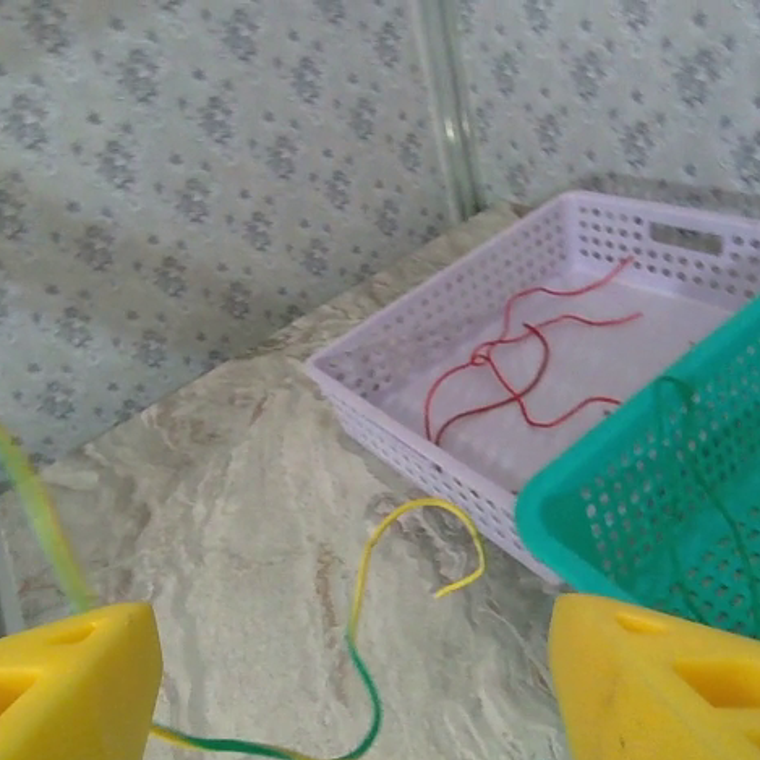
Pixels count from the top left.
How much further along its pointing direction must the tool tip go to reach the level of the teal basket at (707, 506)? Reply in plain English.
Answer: Only counting the approach direction, the teal basket at (707, 506) is forward of the fingertip plane by 25.3 cm.
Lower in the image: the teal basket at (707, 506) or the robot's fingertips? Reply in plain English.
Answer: The robot's fingertips are lower in the image.
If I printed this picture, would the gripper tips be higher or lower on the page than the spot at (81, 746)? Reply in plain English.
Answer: In the picture, the gripper tips appear higher than the spot at (81, 746).
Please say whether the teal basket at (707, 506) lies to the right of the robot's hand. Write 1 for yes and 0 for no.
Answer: 1
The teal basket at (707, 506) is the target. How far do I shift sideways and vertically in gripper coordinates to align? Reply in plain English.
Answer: The sideways and vertical offset from the gripper's axis to the teal basket at (707, 506) is 22.4 cm right and 16.1 cm down.
